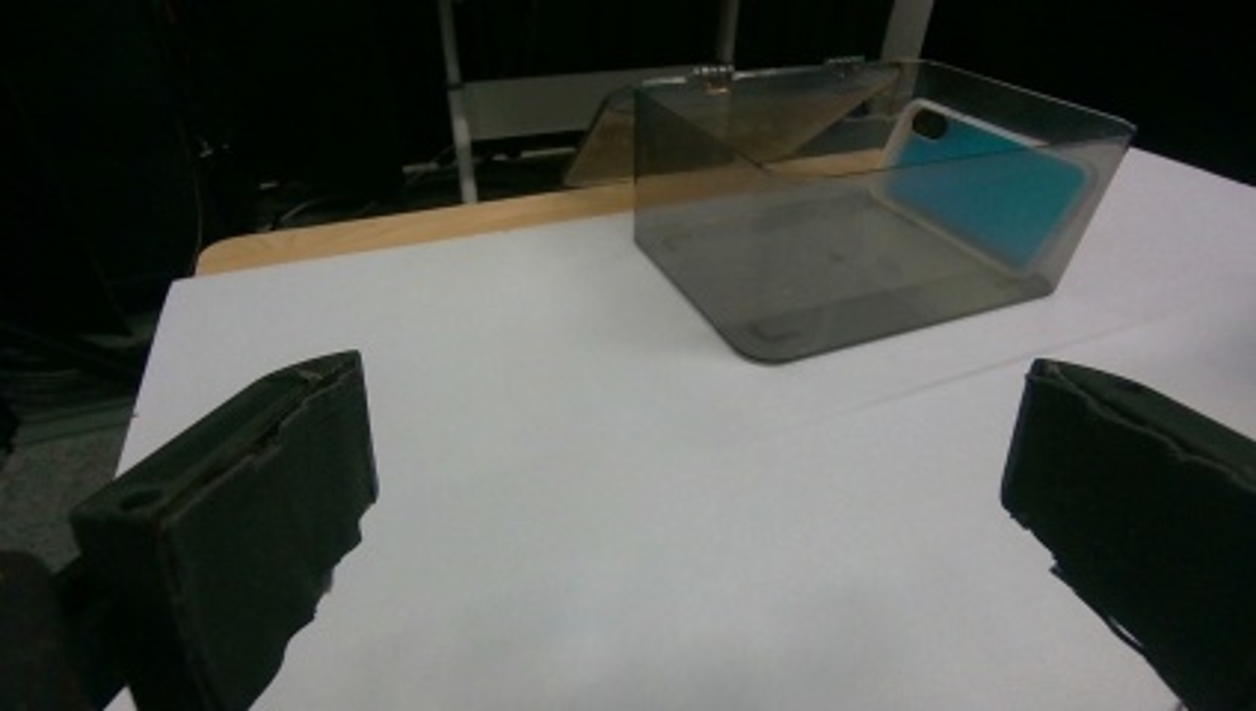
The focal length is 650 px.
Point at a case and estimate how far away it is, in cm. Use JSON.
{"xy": [869, 194], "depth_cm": 28.2}
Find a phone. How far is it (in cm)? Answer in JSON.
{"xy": [979, 185], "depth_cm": 30.6}
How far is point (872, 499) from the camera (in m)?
0.26
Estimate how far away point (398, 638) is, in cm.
20.8
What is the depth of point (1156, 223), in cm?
47.5
